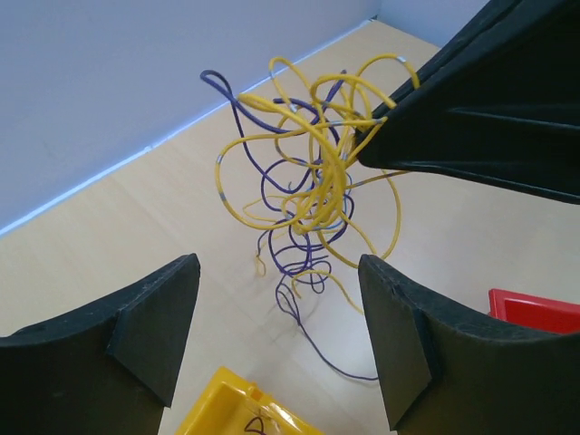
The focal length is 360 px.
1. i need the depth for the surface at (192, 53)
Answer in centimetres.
47.4
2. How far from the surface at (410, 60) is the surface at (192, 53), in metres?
0.387
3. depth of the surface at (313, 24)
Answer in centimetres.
61.0
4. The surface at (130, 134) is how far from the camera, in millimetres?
476
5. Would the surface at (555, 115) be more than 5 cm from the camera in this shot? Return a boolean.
True
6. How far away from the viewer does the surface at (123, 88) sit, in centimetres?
43.2
